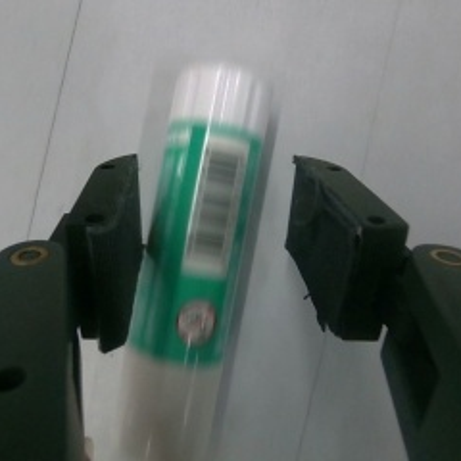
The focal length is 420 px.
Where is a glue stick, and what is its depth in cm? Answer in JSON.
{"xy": [219, 110], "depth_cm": 9.7}
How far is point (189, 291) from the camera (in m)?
0.098
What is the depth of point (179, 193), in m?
0.098
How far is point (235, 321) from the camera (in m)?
0.121
